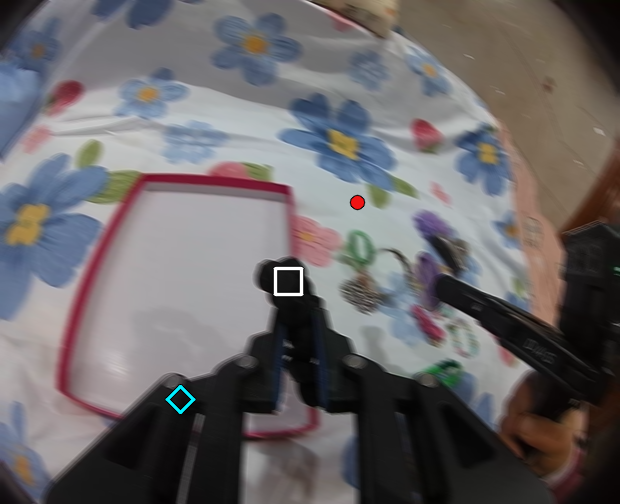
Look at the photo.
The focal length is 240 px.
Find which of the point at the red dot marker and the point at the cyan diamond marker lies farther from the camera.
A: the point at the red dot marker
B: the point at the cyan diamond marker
A
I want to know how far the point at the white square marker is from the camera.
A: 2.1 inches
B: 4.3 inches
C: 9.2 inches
B
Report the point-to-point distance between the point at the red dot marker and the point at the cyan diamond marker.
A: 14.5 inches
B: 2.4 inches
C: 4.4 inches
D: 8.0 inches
A
